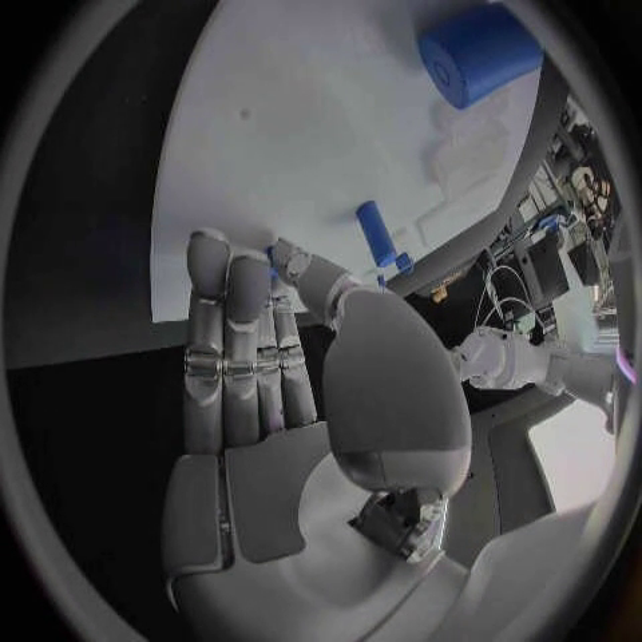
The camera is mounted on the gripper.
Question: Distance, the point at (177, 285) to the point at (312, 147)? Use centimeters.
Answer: 13.0 cm.

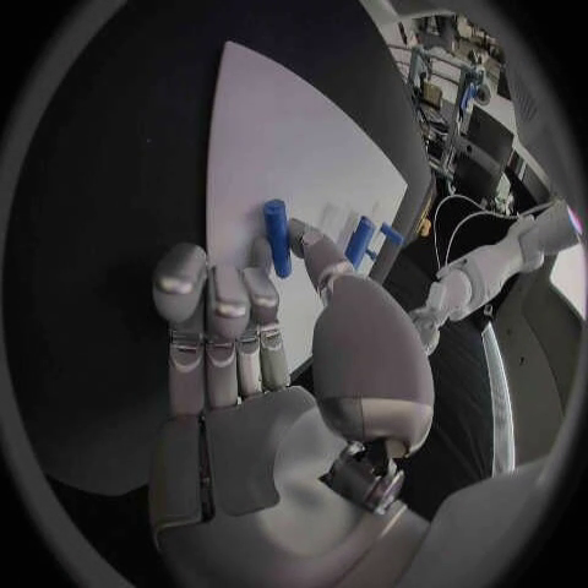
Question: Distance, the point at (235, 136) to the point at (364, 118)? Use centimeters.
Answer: 13.4 cm.

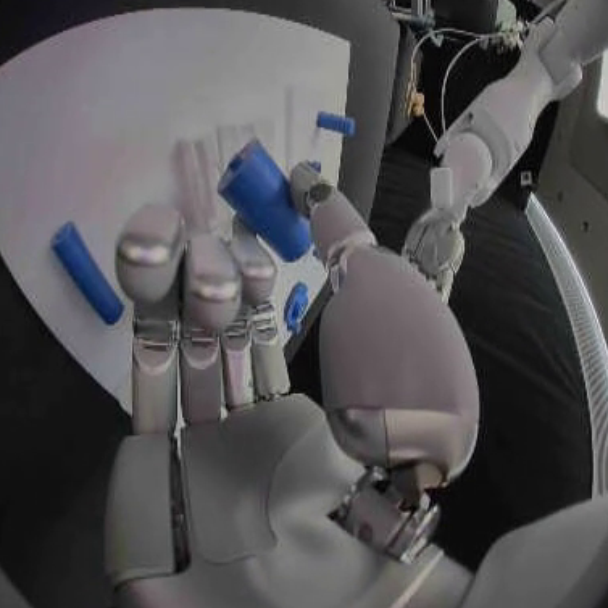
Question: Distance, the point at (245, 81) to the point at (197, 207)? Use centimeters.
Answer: 8.6 cm.

